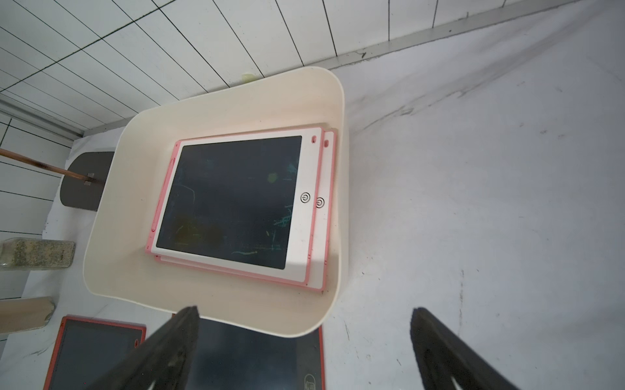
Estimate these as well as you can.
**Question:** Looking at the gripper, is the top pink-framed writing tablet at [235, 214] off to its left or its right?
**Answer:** Left.

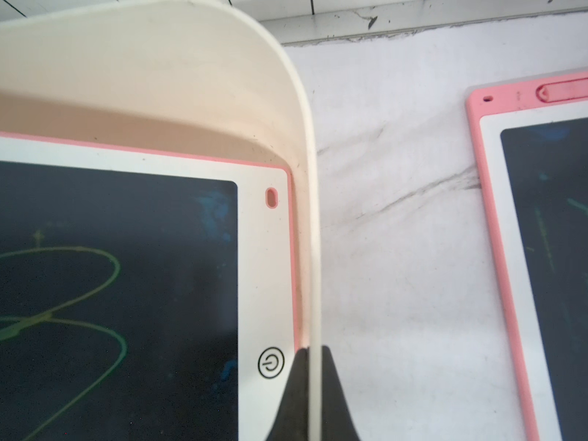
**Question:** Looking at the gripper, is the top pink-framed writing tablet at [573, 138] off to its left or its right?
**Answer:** Right.

